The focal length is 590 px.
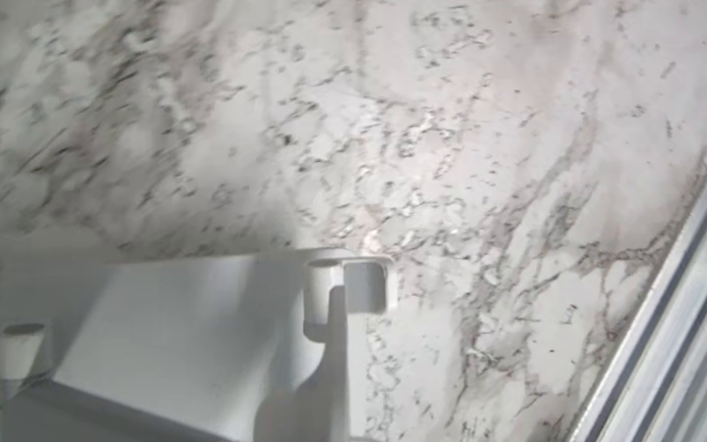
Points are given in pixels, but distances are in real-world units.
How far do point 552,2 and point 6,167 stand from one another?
227 millimetres

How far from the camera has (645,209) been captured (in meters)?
0.305

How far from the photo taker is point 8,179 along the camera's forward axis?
18.2cm

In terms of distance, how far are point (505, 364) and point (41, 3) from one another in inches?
9.20

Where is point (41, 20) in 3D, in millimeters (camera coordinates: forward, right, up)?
(178, -100, 60)

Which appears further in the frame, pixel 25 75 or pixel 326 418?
pixel 25 75

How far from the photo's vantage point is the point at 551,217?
0.917 ft

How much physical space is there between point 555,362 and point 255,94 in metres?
0.187

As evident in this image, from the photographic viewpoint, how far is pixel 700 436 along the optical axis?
1.133 ft

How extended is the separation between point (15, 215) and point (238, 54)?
0.293ft

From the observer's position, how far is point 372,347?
250 mm

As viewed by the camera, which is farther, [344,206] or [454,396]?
[454,396]

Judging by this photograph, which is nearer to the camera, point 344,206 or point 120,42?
point 120,42

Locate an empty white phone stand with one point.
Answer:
(176, 344)

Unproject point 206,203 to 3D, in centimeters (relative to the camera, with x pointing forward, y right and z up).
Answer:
(21.0, -5.3, 0.7)

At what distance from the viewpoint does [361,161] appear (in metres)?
0.234

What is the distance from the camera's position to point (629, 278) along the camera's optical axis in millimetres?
307

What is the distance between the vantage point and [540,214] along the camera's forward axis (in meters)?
0.276
